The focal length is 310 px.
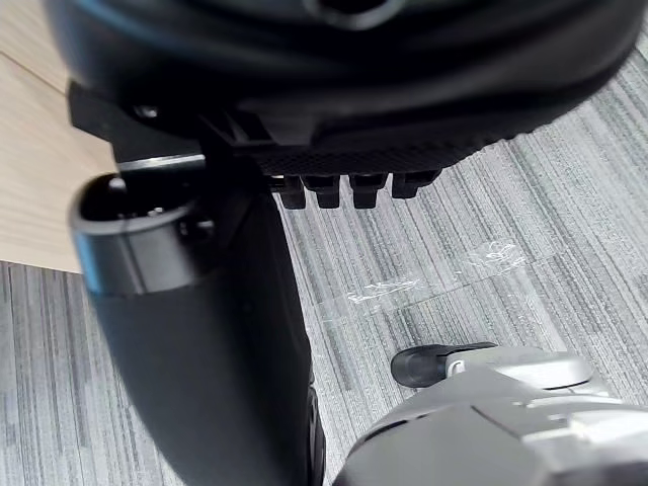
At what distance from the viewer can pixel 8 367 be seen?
78.0 centimetres

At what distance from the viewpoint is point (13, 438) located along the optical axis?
2.401 ft

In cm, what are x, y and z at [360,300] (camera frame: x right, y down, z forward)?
(6.1, 10.8, 62.4)

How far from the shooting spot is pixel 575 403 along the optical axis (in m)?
0.13

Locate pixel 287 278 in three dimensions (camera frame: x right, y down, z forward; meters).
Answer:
(-0.010, 0.007, 0.069)

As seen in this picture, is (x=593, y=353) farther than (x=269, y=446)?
Yes

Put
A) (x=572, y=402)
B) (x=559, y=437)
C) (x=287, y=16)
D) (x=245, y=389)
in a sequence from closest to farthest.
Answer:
(x=287, y=16)
(x=245, y=389)
(x=559, y=437)
(x=572, y=402)

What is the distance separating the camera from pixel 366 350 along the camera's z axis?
0.60 metres

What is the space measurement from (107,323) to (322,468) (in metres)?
0.09

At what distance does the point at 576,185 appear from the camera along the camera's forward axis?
1.893 ft

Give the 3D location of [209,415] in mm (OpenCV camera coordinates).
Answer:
(-22, 31, 56)

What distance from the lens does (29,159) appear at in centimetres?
42.7

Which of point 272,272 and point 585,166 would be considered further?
point 585,166

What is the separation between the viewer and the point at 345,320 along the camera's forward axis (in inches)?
24.51

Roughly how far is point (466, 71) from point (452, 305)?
1.955 ft

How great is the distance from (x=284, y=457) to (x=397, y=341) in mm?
558

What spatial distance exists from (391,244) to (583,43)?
0.60 m

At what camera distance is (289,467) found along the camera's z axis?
0.239ft

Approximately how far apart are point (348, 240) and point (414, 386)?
304 mm

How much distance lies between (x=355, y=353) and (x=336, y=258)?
0.20m

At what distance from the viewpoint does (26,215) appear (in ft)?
1.24

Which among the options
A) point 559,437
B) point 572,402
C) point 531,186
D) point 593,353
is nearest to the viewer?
point 559,437

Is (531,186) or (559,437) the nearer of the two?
(559,437)
